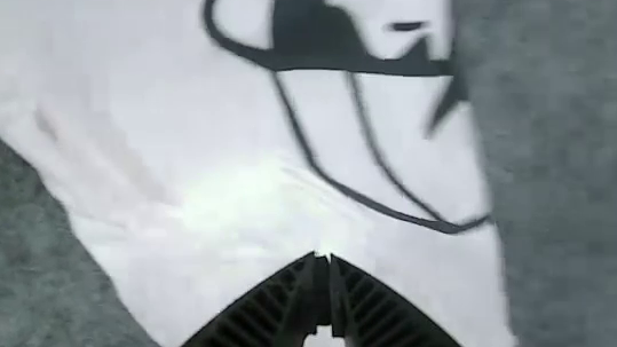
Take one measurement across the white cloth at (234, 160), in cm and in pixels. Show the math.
True span ~ 13.2 cm
Edges: (29, 160), (477, 160)
Span in the image = 477 - 29 = 448 px
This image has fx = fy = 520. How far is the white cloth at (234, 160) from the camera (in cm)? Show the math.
Depth = focal length * true span / span in the image = 520 * 13.2 / 448 = 15.3 cm
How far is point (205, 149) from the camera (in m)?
0.154
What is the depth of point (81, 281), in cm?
16.7
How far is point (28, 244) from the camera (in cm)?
16.0
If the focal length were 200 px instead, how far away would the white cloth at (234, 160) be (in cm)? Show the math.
Depth = focal length * true span / span in the image = 200 * 13.2 / 448 = 5.9 cm
